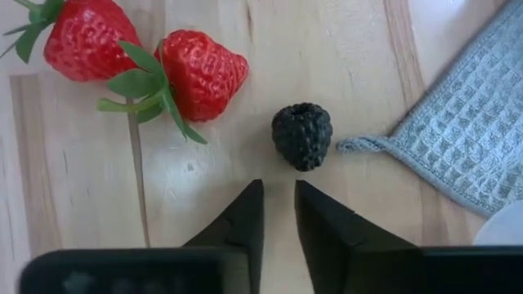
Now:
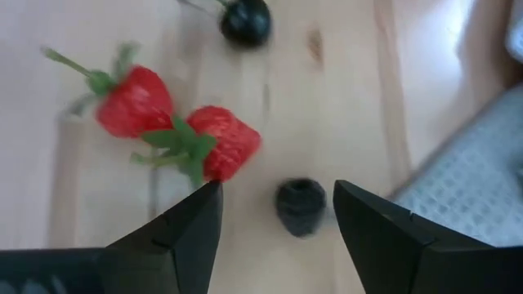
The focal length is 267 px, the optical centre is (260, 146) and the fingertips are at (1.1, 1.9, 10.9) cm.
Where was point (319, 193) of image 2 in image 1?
[322, 116]
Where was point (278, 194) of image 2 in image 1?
[273, 124]
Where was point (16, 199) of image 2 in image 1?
out of view
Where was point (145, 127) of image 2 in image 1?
[104, 61]
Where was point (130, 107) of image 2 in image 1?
[80, 35]
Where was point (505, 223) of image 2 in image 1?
out of view
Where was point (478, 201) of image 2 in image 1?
[503, 108]
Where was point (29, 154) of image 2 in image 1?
out of view
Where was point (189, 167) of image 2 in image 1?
[170, 108]
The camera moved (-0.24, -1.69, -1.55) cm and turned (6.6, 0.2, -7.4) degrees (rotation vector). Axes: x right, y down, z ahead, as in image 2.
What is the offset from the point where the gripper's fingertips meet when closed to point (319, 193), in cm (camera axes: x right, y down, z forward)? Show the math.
Match in image 1: (322, 116)
Lens distortion: small
Without the rotation = (322, 116) rotated by (-6.6, -0.2, 7.4) degrees = (322, 155)
Disparity in y = 155 - 193 = -38 px
Pixels from centre = 155 - 146 = 9 px
Depth = (focal length * move down - pixels from centre * move ahead) / disparity = (267 * (-1.69) - 9 * (-1.55)) / (-38) = (-451.23 - (-13.95)) / (-38) = -437.28 / (-38) = 11.5 cm
Right of the camera = (x - centre x) * depth / focal length = (319 - 260) * 11.5 / 267 = 2.5 cm
Down from the camera = (y - centre y) * depth / focal length = (193 - 146) * 11.5 / 267 = 2.0 cm
From the fingertips = (right, down, depth) - fingertips = (2.5, 2.0, 11.5) - (1.1, 1.9, 10.9) = (1.4, 0.1, 0.6) cm
Would the fingertips close on that exact spot? yes
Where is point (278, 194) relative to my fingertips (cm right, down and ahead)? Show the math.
Match in image 1: (273, 124)
Lens distortion: small
Without the rotation = (273, 124) rotated by (-6.6, -0.2, 7.4) degrees = (273, 157)
Disparity in y = 157 - 194 = -37 px
Pixels from centre = 157 - 146 = 11 px
Depth = (focal length * move down - pixels from centre * move ahead) / disparity = (267 * (-1.69) - 11 * (-1.55)) / (-37) = (-451.23 - (-17.05)) / (-37) = -434.18 / (-37) = 11.7 cm
Right of the camera = (x - centre x) * depth / focal length = (278 - 260) * 11.7 / 267 = 0.8 cm
Down from the camera = (y - centre y) * depth / focal length = (194 - 146) * 11.7 / 267 = 2.1 cm
From the fingertips = (right, down, depth) - fingertips = (0.8, 2.1, 11.7) - (1.1, 1.9, 10.9) = (-0.3, 0.2, 0.8) cm
Would the fingertips close on that exact spot? maybe
